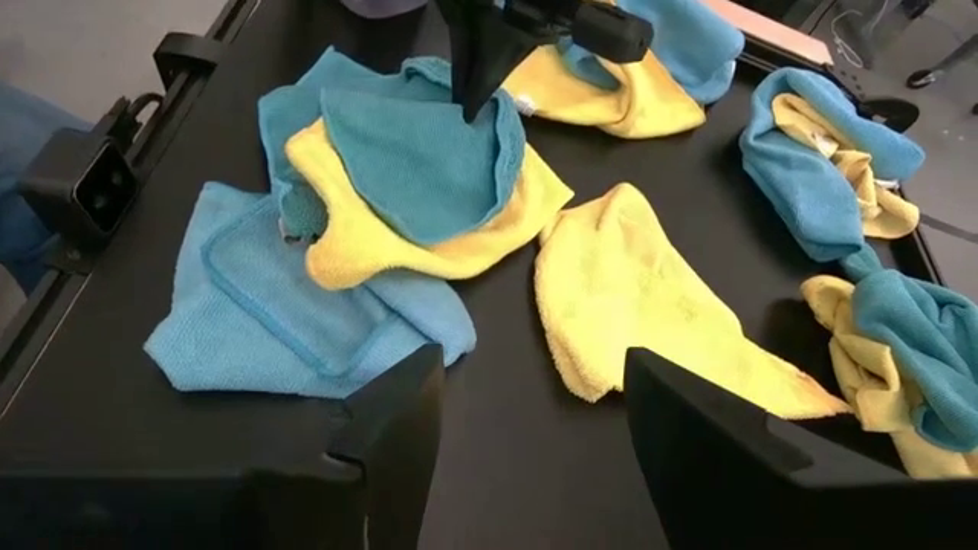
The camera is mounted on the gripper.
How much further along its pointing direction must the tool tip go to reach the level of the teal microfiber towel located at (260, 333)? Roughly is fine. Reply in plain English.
148 mm in the pointing direction.
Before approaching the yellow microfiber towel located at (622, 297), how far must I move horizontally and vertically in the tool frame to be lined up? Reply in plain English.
The in-plane displacement from the gripper axis to the yellow microfiber towel located at (622, 297) amounts to 89 mm right and 93 mm down.
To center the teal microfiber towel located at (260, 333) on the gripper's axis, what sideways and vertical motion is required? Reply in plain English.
The in-plane displacement from the gripper axis to the teal microfiber towel located at (260, 333) amounts to 140 mm left and 70 mm down.
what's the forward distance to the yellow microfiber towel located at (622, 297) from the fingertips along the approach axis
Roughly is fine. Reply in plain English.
That'd be 258 mm.
